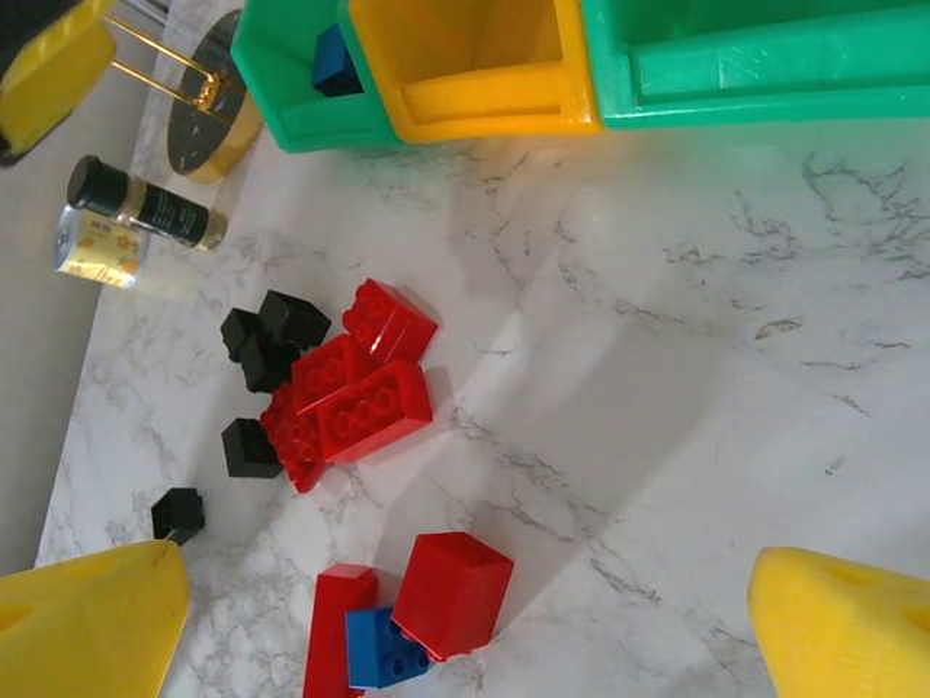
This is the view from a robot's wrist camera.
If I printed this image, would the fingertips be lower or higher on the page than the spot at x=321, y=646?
higher

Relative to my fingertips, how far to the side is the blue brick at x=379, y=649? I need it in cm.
left by 4

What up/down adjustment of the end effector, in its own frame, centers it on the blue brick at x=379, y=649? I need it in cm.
down by 15

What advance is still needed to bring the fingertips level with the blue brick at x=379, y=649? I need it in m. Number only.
0.10

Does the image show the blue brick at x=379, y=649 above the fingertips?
no

